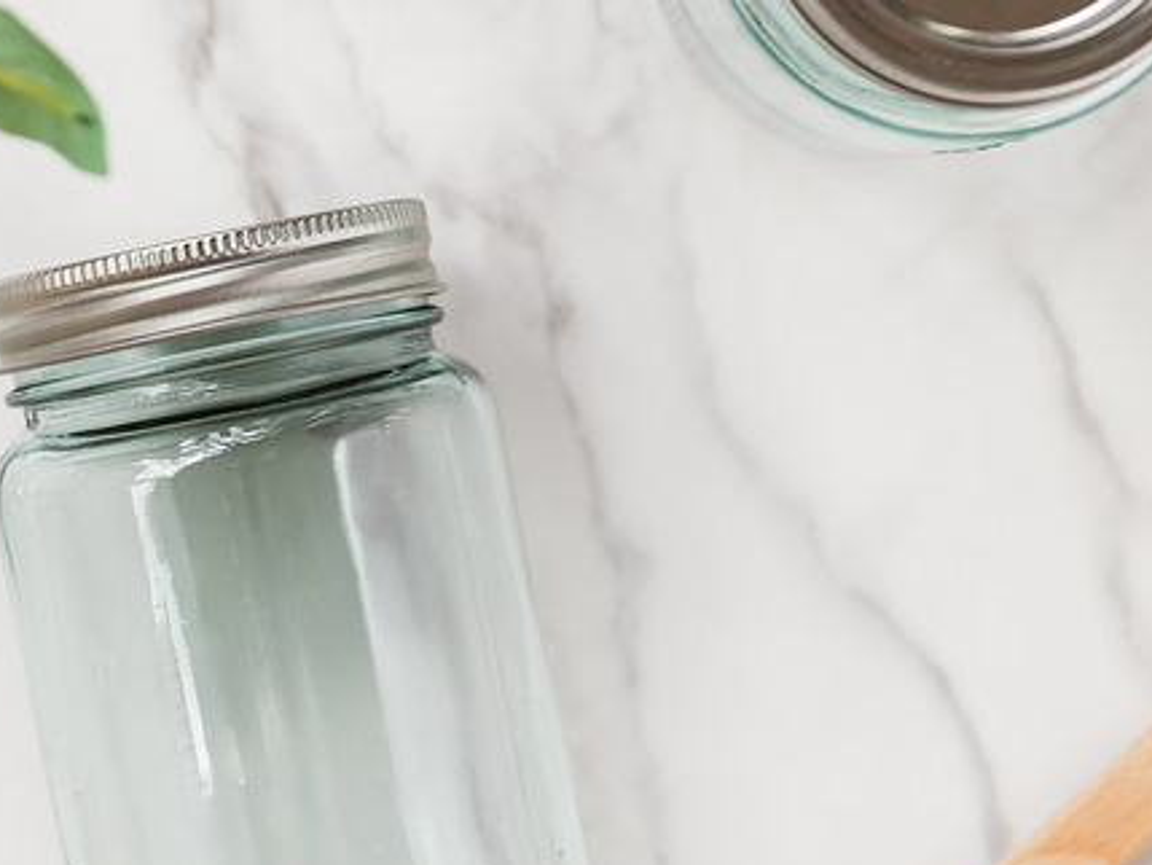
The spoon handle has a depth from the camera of 0.499 meters.
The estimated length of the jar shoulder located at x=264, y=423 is 0.077 meters.
